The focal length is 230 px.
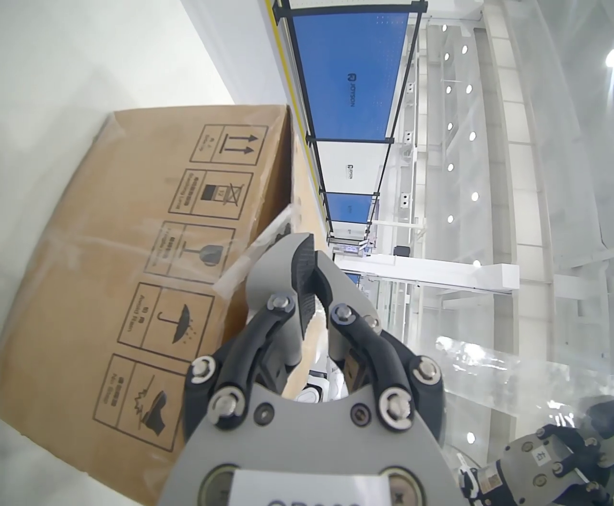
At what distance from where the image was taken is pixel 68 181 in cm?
16.3

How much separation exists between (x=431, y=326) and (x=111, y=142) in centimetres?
756.2

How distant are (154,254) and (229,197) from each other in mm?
55

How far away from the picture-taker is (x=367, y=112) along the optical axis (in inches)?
99.89

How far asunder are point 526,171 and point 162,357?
6488 millimetres

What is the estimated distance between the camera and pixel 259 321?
0.275 feet

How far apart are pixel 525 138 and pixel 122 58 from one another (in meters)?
6.75

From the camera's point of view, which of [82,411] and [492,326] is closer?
[82,411]

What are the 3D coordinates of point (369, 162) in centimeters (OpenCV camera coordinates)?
(83.0, -132.9, 335.5)

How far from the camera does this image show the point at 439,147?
6467mm

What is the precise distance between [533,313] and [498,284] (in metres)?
0.80

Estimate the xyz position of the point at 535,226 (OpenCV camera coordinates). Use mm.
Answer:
(4439, -520, 4332)

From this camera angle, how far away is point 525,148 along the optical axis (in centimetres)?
450.7

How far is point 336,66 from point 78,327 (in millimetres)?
2664

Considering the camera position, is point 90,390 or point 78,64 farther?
point 78,64

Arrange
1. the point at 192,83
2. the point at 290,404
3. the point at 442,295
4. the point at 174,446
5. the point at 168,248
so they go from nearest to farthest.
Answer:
the point at 290,404, the point at 174,446, the point at 168,248, the point at 192,83, the point at 442,295

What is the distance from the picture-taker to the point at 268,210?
0.15 metres

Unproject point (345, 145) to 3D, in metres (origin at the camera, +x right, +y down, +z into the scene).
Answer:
(0.442, -1.459, 3.100)

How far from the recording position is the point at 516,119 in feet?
15.02

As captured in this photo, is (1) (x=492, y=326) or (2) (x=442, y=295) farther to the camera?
(2) (x=442, y=295)

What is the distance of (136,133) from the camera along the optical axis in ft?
0.55

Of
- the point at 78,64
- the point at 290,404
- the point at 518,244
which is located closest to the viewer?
the point at 290,404

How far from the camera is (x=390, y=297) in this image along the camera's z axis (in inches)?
276.21
